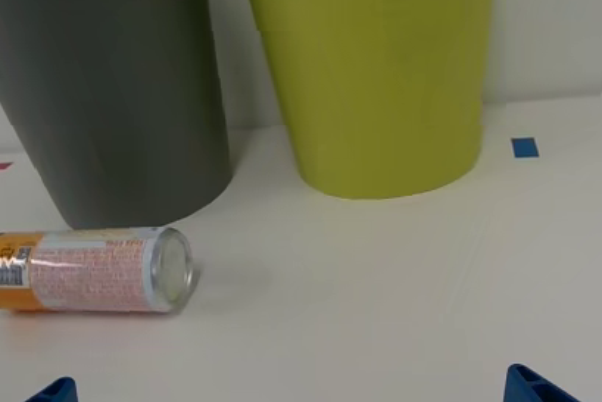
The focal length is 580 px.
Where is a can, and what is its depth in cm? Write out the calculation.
Pixel: (87, 268)
Opposite edges: (84, 231), (87, 312)
Span in the image = √((87 − 84)² + (312 − 231)²) = 81 px
Physical span ≈ 5.1 cm
Distance from the camera = focal length × physical span ÷ span in the image = 580 × 5.1 ÷ 81 = 36.5 cm
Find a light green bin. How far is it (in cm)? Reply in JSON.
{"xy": [383, 0], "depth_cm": 36.1}
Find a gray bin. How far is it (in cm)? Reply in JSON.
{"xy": [102, 72], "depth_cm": 39.4}
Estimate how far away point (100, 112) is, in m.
0.411
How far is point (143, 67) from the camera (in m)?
0.404
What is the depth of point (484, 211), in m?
0.409
